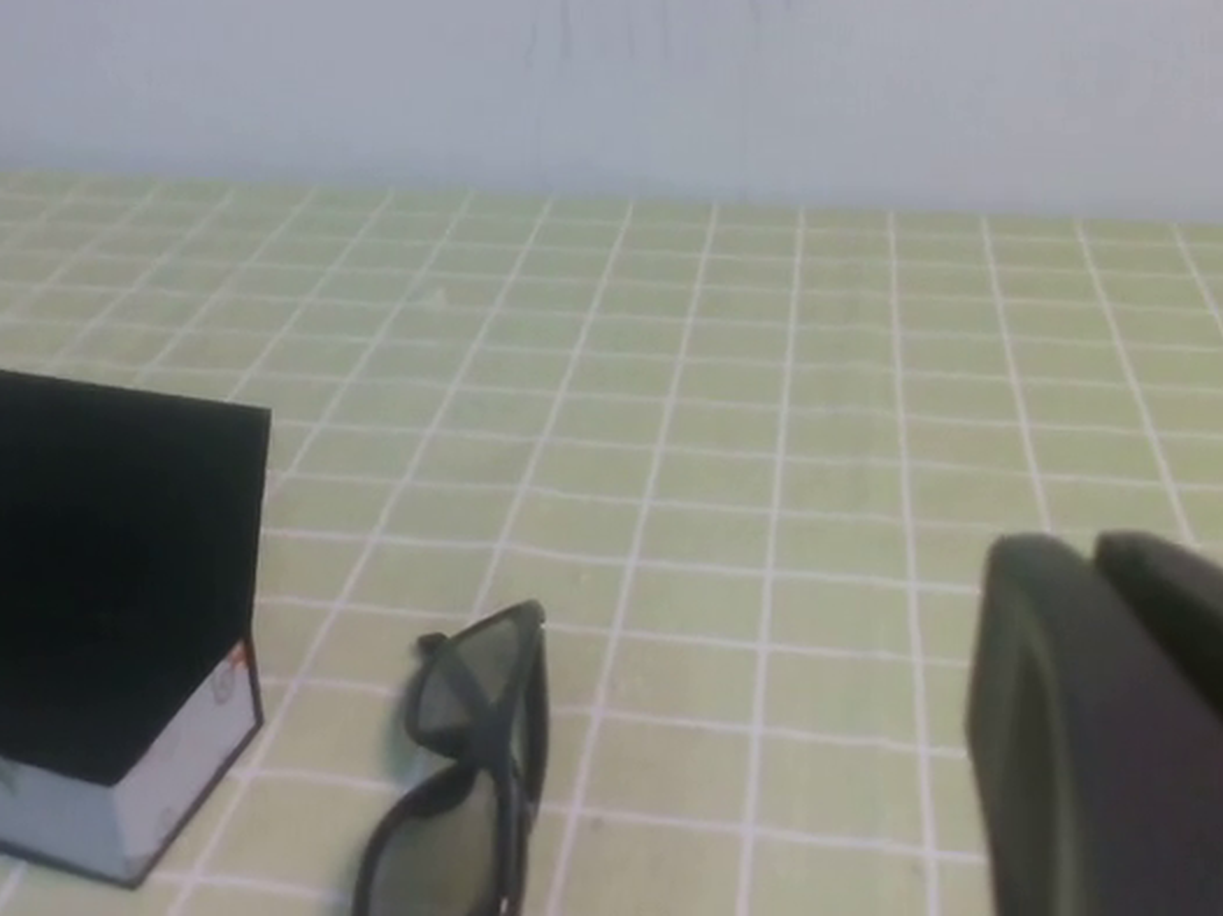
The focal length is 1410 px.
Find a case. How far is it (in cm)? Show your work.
Location: (26, 594)
Endpoints: (34, 859), (42, 378)
Size in the image = sqrt((42 - 34)^2 + (859 - 378)^2) = 481 px
Actual size: about 13.6 cm
Distance = focal length * actual size / size in the image = 1410 * 13.6 / 481 = 39.9 cm
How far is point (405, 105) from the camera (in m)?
0.84
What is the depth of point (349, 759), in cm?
42.3
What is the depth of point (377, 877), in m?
0.38
